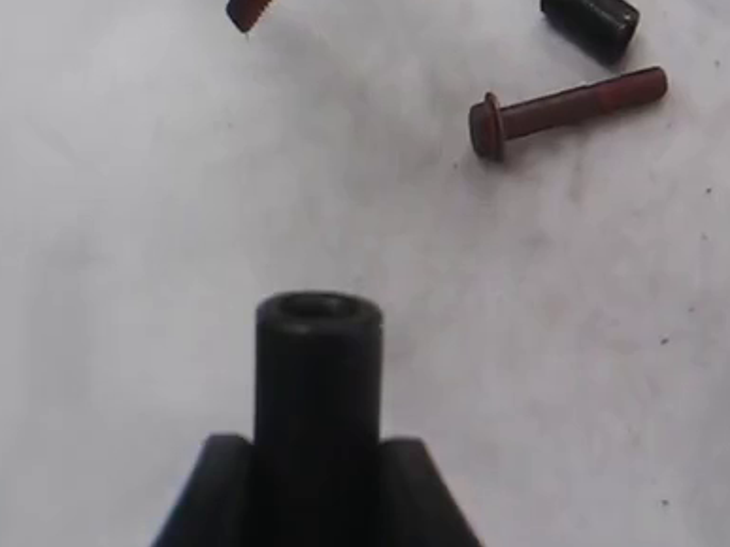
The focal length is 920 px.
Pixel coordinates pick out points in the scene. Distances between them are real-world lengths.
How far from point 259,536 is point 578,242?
22.4 cm

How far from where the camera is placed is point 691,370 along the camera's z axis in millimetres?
294

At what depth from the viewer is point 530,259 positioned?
314 mm

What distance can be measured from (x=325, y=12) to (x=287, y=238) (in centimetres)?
9.7

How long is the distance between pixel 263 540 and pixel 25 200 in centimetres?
26.4

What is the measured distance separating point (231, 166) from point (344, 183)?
0.042 m

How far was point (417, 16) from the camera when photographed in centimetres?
35.8

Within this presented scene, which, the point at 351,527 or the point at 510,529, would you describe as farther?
the point at 510,529

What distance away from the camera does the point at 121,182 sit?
0.342 metres

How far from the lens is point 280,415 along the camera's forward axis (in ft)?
0.365

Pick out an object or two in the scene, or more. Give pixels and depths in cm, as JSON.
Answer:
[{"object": "loose bolt", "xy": [564, 110], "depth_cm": 32.6}, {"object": "black sleeve", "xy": [315, 378], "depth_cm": 11.0}]

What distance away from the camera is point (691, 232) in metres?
0.313

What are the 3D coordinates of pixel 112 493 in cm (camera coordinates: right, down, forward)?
(-7.8, 6.8, 29.6)

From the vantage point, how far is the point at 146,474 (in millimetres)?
297

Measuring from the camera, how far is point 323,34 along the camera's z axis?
35.8 cm

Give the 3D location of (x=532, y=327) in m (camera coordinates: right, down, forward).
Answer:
(0.053, 0.017, 0.305)

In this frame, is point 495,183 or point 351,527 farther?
point 495,183
